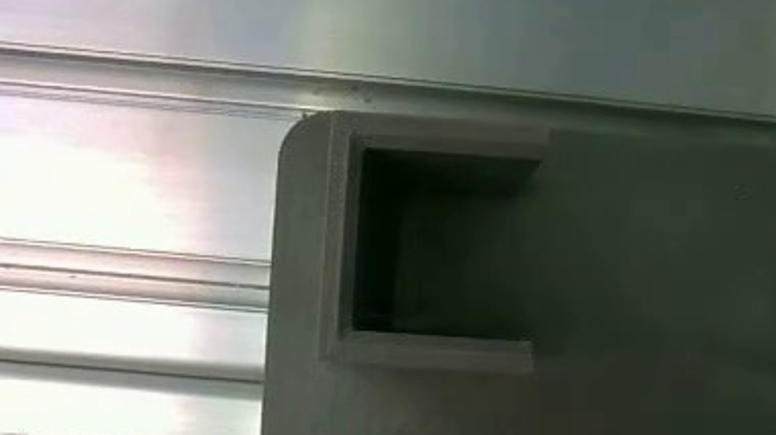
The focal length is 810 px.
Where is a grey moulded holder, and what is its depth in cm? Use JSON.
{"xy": [421, 186], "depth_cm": 15.5}
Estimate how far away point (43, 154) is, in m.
0.165
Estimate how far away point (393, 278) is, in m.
0.159
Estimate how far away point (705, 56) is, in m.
0.168
